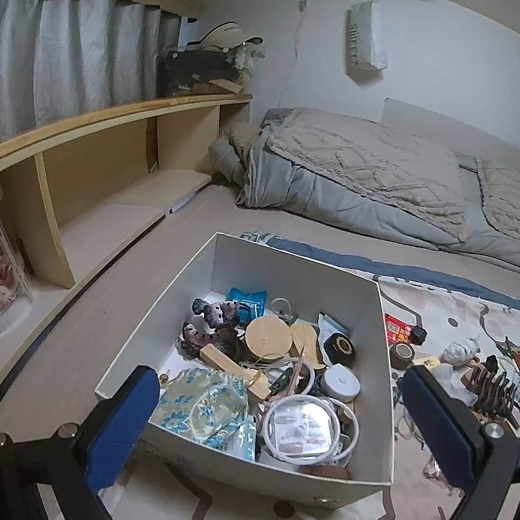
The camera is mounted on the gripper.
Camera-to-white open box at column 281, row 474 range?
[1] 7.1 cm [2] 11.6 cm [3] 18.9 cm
3
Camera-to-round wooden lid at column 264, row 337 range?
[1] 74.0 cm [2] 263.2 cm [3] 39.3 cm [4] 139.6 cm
3
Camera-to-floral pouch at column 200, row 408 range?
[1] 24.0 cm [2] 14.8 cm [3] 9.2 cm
1
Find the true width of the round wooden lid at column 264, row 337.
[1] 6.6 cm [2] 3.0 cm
1
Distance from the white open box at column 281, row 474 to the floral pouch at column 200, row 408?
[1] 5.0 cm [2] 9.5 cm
2
